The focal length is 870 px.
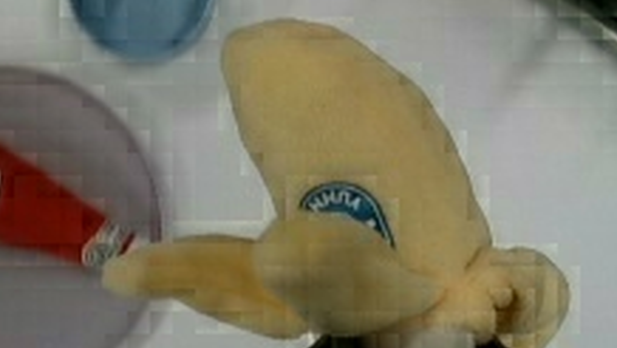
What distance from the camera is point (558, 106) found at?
0.684 m

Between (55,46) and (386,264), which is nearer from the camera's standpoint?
(386,264)

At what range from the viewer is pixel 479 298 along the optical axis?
0.165 metres

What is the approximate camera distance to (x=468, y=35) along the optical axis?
677 millimetres

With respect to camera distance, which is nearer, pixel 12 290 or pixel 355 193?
pixel 355 193

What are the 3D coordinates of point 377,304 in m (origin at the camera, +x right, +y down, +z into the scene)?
(0.013, 0.024, 0.160)

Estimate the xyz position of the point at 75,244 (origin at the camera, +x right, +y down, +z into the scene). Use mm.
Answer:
(-165, 50, 608)

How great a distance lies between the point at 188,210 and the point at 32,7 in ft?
0.620

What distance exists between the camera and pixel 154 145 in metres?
0.642

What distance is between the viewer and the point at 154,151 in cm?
64.2

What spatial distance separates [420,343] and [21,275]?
1.720 ft

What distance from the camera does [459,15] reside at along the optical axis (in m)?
0.676

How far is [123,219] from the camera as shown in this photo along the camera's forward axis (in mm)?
628

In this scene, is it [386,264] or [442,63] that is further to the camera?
[442,63]

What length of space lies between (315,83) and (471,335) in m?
0.060

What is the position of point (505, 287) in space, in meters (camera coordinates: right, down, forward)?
(0.037, 0.022, 0.169)

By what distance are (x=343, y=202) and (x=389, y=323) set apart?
2.5 centimetres

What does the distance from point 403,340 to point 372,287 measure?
0.037ft

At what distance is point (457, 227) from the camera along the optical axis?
0.576 feet

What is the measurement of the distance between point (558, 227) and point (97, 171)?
1.145 ft

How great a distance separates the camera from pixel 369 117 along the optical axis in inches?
7.12
